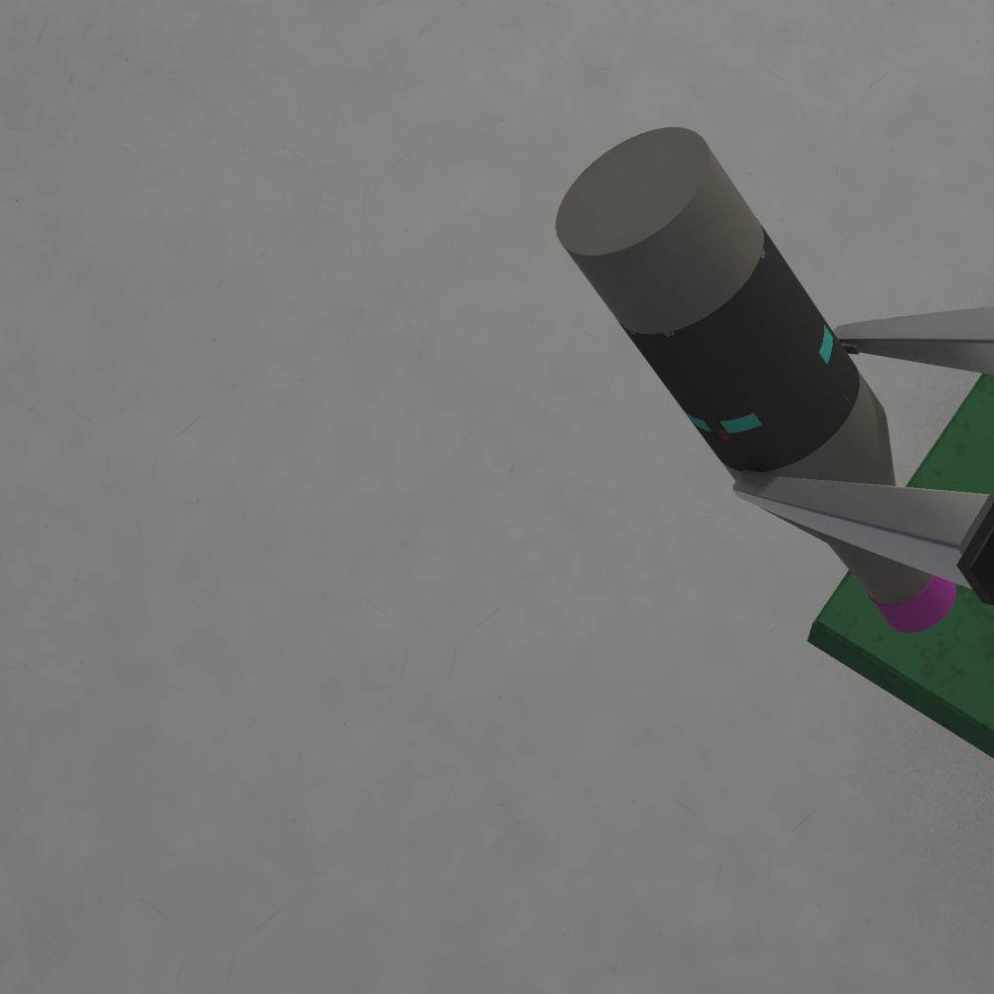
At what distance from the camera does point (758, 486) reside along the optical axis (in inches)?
39.60

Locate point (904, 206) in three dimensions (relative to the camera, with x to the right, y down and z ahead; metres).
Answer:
(0.341, -0.244, 2.374)

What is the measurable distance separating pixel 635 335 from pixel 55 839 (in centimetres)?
129.0

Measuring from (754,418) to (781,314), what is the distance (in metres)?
0.04

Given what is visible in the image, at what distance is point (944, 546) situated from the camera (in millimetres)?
924

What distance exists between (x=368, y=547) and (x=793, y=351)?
129.4 centimetres

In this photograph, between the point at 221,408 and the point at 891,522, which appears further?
the point at 221,408

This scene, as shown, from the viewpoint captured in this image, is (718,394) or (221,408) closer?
(718,394)

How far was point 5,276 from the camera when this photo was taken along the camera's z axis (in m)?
2.35

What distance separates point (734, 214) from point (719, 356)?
0.165 ft

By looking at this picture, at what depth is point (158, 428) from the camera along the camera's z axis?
2.30m

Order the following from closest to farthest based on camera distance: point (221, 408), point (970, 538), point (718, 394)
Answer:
point (970, 538) → point (718, 394) → point (221, 408)

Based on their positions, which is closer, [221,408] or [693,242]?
[693,242]

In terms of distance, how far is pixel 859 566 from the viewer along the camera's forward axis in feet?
3.50

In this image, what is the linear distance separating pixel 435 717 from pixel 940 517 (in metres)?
1.30

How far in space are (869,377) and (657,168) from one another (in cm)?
137.3

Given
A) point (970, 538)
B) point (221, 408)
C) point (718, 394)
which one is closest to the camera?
point (970, 538)

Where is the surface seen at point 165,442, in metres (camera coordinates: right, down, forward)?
(-0.269, -0.044, 2.294)

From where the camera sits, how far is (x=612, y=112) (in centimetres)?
240.8

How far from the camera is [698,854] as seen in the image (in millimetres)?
2165

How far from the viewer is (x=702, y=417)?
3.295ft

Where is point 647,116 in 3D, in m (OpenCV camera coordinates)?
(0.128, -0.323, 2.406)

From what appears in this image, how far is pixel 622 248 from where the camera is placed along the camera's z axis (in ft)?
3.10
